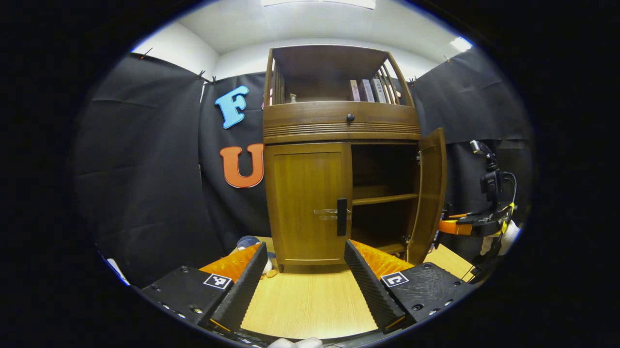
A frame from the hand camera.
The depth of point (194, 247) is 25 in.
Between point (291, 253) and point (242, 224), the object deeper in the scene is point (242, 224).
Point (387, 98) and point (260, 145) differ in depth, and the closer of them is point (387, 98).
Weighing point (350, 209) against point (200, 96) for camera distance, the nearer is point (350, 209).
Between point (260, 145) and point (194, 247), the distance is 33 in.
